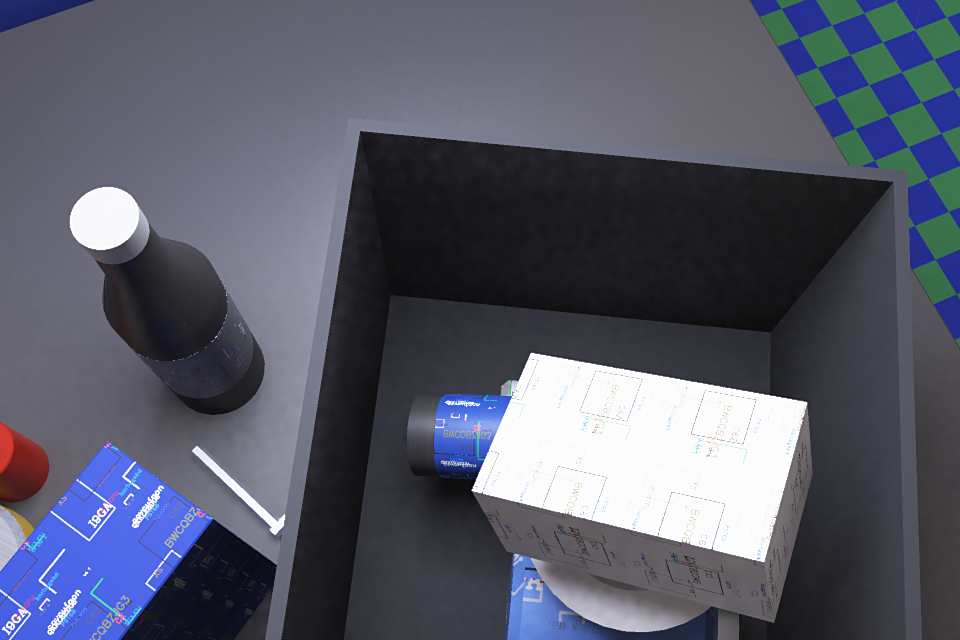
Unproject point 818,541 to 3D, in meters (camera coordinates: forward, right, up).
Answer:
(0.563, 0.174, -0.114)

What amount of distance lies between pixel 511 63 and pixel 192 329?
33.3 centimetres

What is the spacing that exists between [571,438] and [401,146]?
6.33 inches

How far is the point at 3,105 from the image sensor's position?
0.760 m

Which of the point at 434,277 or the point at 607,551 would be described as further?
the point at 434,277

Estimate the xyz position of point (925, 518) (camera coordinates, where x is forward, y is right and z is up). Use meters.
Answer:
(0.672, 0.274, -0.122)

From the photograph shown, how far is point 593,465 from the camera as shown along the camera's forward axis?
1.519 feet

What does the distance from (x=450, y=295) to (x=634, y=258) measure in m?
0.138

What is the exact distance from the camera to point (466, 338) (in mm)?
705

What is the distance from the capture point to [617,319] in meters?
0.710

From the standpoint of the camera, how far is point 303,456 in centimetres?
45.8

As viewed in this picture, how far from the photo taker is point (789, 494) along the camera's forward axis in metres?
0.449

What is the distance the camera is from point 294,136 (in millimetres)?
755

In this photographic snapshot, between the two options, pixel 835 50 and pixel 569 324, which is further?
pixel 835 50

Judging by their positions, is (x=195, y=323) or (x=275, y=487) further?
(x=275, y=487)

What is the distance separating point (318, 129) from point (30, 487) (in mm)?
298

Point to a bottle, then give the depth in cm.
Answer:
(169, 305), 53.9 cm

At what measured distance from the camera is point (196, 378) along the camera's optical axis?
61.5 centimetres
